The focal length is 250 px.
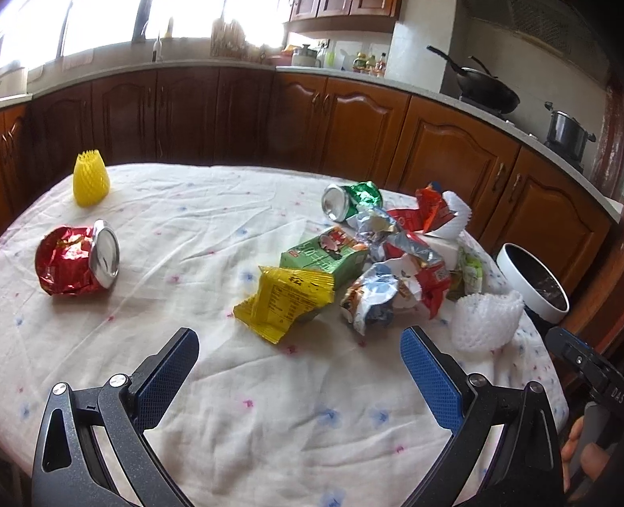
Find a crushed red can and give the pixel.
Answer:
(76, 261)

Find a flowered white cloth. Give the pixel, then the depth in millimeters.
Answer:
(198,219), 267 millimeters

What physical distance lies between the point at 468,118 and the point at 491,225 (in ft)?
1.197

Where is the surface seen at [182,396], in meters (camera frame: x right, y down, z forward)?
(-0.079, 0.089, 0.119)

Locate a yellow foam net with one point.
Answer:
(91,179)

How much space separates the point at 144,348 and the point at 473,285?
1.104ft

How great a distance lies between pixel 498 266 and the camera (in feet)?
1.120

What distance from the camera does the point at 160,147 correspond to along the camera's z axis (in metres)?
1.003

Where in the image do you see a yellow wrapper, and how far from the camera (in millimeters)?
(288, 301), 155 millimeters

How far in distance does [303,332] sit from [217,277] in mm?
90

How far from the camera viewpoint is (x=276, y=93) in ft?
3.943

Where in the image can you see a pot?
(567,132)

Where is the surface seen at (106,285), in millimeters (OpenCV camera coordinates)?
(-171, 26, 152)

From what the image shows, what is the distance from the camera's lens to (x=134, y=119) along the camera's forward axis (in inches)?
32.19

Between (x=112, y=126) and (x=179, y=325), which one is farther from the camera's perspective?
(x=112, y=126)

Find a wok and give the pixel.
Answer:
(487, 90)

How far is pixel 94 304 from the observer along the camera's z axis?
144mm

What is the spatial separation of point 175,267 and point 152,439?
0.153m

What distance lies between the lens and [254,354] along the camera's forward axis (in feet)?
0.514

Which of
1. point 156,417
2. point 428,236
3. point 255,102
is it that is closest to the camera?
point 156,417

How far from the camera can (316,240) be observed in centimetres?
23.0

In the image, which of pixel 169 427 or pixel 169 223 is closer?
pixel 169 427

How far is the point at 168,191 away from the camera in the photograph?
307 mm
